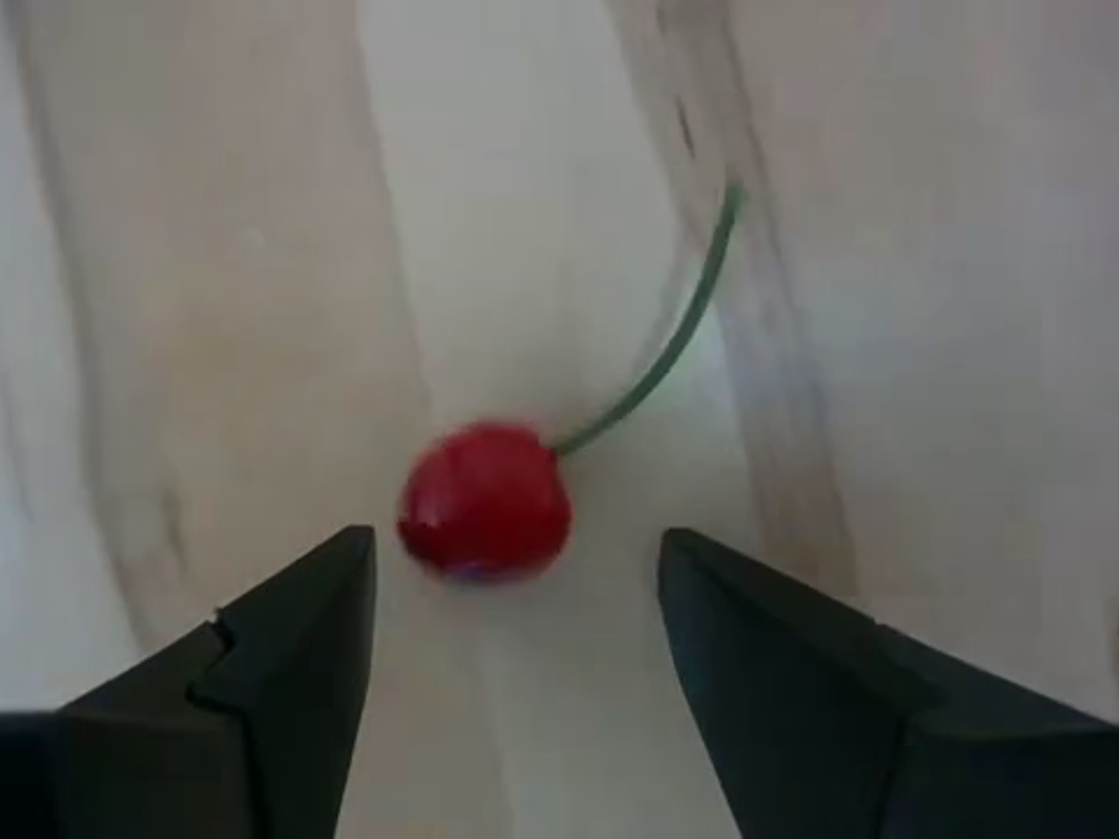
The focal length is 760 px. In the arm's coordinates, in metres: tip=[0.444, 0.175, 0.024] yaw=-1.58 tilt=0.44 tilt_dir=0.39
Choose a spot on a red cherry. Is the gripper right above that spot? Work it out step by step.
Red cherry: at (490, 499)
Spot straight below the gripper: (521, 558)
Gap right in the image ≈ -0.003 m
Gap up in the image ≈ 0.009 m
Image right, in the arm's axes = (cos(yaw), sin(yaw)) = (cos(-1.58), sin(-1.58)) = (-0.009, -1.000)
Image up, in the arm's axes = (-sin(yaw), cos(yaw)) = (1.000, -0.009)
Move = gap right * image right + gap up * image up = -0.003 * (-0.009, -1.000) + 0.009 * (1.000, -0.009) = (0.009, 0.003) m
New position = tip + move = (0.444, 0.175) + (0.009, 0.003) = (0.453, 0.178) m
Distance to move = sqrt(0.009^2 + 0.003^2) = 0.009 m
Lined up (within 0.02 m)? 0.009 < 0.02, so yes
